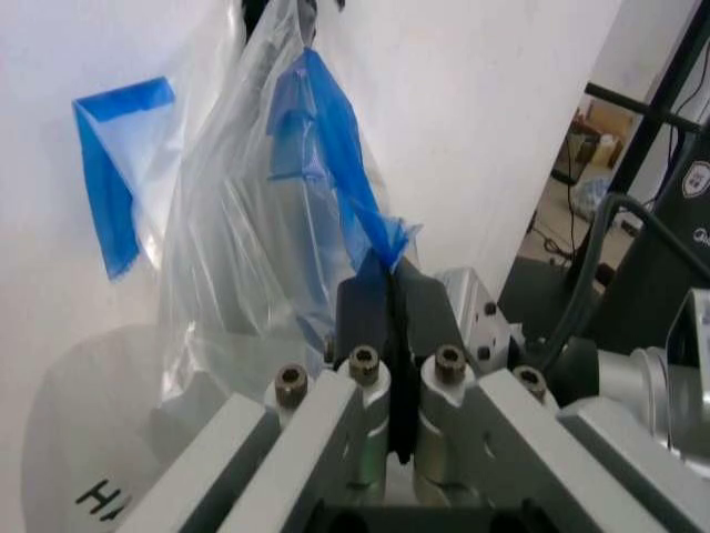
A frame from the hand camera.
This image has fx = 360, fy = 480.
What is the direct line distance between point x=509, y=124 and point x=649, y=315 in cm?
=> 36.7 centimeters
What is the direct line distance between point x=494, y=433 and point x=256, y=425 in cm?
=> 4.7 centimeters
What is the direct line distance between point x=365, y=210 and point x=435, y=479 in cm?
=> 7.1 centimeters
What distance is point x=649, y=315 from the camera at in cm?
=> 60.3 centimeters
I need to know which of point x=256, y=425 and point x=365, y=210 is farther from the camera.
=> Point x=365, y=210
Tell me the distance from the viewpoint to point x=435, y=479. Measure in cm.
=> 8.9 centimeters
